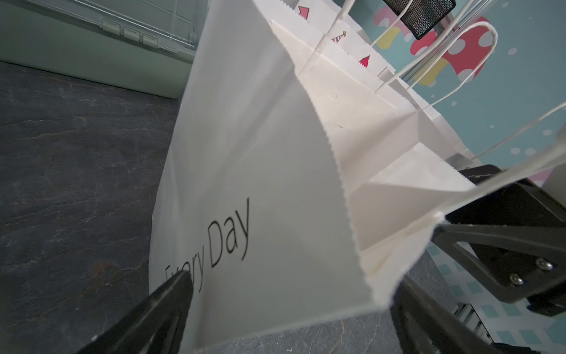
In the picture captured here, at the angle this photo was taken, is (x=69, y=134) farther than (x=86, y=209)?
Yes

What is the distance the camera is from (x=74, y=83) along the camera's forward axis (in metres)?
0.291

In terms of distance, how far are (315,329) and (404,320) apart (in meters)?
0.287

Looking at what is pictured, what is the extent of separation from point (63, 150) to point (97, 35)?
0.144 metres

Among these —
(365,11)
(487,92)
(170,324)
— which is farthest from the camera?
(487,92)

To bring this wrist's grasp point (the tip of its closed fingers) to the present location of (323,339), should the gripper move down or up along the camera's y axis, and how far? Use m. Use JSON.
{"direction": "down", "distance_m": 0.186}

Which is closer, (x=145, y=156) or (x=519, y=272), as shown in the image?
(x=519, y=272)

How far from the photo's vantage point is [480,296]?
59.1cm

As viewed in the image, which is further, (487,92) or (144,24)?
(487,92)

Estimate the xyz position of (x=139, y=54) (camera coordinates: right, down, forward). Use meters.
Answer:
(-0.214, -0.160, 0.288)

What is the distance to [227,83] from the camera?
0.088 m

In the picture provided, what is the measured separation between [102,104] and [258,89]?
35.8 cm

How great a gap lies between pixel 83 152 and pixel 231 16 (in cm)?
29.0

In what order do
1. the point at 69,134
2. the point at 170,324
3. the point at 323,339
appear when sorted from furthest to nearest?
the point at 323,339 → the point at 69,134 → the point at 170,324

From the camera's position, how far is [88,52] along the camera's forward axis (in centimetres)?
26.9

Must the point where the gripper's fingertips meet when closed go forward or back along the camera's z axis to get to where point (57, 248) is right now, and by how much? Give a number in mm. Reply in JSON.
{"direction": "forward", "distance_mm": 101}

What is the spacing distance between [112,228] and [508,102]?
3.128ft

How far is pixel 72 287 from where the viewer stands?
0.617ft

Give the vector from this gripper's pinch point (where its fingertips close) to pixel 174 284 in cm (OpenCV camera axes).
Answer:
(-4.6, -0.6, -1.3)

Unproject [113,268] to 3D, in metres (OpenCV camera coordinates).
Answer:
(-0.185, 0.097, 0.210)

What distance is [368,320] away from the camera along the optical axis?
0.360 meters

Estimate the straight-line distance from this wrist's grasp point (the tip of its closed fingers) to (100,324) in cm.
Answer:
21.4

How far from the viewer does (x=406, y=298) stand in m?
0.071

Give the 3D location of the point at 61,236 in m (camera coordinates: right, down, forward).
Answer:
(-0.230, 0.062, 0.202)

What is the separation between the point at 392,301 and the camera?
75 millimetres

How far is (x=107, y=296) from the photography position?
19.7 centimetres

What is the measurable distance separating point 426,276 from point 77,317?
708mm
